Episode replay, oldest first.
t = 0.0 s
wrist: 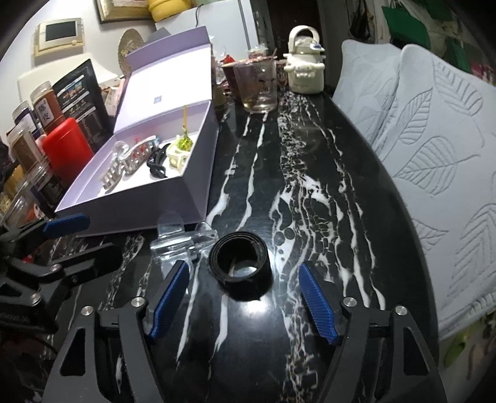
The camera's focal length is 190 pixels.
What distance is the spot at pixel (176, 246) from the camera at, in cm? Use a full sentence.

Measured from the camera, the spot at pixel (176, 246) is 14.8 centimeters away.

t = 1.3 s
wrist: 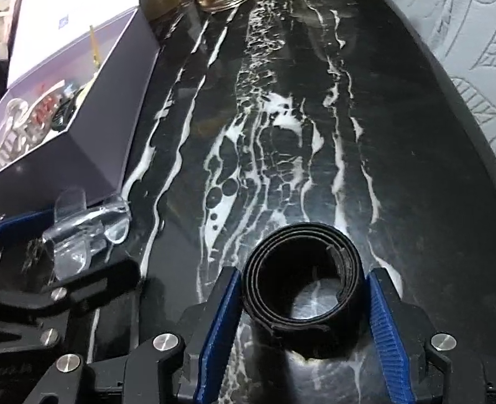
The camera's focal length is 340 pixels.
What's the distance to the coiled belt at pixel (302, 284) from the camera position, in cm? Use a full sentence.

Along the camera's viewing axis, the coiled belt at pixel (302, 284) is 13.6 centimeters out.

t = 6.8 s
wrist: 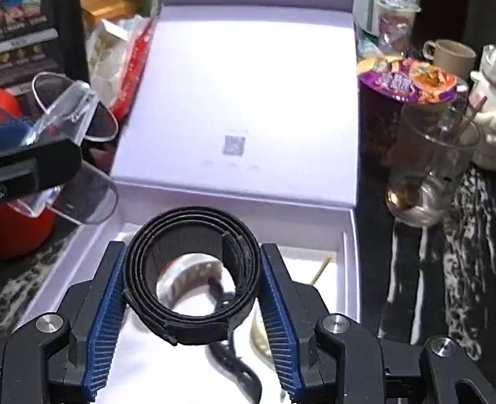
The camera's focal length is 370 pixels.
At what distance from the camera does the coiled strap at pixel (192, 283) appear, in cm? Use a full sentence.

The coiled strap at pixel (192, 283) sits 30.5 centimeters from the camera.

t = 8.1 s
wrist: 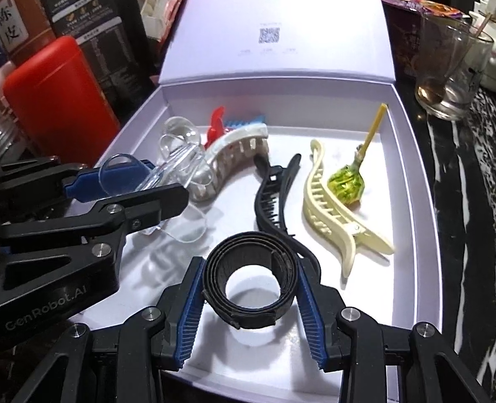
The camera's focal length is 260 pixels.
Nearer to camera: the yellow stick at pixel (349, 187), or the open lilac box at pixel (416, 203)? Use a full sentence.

Comparing the yellow stick at pixel (349, 187) and the open lilac box at pixel (416, 203), the smaller distance from the camera belongs to the open lilac box.

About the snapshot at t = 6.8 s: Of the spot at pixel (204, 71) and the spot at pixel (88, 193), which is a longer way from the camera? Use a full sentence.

Comparing the spot at pixel (88, 193) and the spot at pixel (204, 71), the more distant object is the spot at pixel (204, 71).

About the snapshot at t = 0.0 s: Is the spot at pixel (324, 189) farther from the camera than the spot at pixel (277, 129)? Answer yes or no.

No

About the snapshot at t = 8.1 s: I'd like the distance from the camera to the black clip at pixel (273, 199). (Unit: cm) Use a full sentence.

The estimated depth of the black clip at pixel (273, 199) from the camera is 17.6 centimeters.

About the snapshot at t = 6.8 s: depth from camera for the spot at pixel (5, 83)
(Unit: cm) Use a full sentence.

The depth at the spot at pixel (5, 83) is 30.7 centimeters.

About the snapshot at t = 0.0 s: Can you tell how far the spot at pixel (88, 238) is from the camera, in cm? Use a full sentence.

The distance between the lens and the spot at pixel (88, 238) is 20.4 centimeters.

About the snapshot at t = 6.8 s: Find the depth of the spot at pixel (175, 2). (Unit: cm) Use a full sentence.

The z-distance from the camera to the spot at pixel (175, 2) is 38.0 centimeters.

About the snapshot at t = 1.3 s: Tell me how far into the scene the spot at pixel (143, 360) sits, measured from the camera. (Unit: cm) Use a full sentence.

The camera sees the spot at pixel (143, 360) at a depth of 7.4 centimeters.

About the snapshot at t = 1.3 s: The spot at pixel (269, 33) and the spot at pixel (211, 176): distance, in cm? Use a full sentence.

Going straight from the spot at pixel (269, 33) to the spot at pixel (211, 176) covers 17.3 centimeters.

